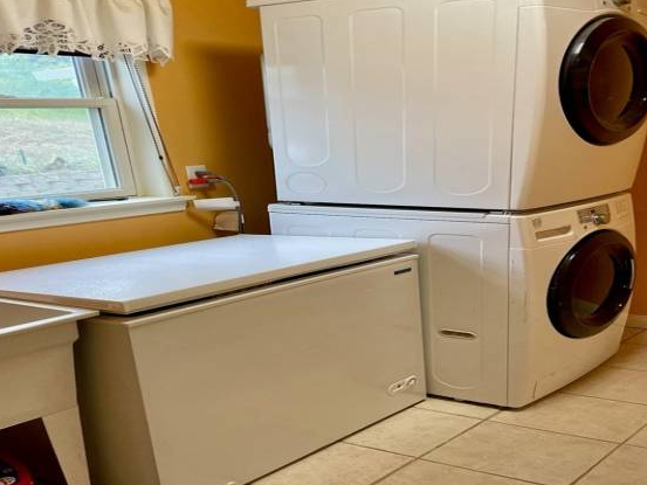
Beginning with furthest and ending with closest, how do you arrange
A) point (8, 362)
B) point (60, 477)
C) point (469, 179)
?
point (469, 179)
point (60, 477)
point (8, 362)

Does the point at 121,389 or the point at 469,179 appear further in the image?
the point at 469,179

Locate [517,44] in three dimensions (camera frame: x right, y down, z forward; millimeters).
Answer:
(610, -624, 2338)

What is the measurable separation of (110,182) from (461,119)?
4.89 feet

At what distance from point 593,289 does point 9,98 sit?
7.66 ft

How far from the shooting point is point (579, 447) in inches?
88.0

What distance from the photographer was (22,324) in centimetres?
171

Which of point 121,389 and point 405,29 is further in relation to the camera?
point 405,29

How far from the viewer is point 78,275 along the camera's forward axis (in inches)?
88.2

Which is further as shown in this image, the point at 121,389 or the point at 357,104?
the point at 357,104

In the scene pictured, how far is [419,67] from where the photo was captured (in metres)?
2.55

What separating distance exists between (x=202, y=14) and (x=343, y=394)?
179 centimetres

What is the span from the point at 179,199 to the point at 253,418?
125 centimetres

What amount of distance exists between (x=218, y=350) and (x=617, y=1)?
1.83m

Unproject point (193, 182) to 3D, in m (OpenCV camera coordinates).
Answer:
(-0.56, -0.26, 3.13)

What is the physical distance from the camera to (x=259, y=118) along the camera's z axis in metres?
3.47

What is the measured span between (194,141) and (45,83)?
0.67 m

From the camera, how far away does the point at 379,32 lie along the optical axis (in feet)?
8.53

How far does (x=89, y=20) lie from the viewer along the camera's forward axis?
2.63 m

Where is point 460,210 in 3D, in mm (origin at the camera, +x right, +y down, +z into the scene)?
(476, -111, 2587)

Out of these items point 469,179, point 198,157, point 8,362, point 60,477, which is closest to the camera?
point 8,362

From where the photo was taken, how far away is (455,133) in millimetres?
2512

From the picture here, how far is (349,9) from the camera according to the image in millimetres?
2646
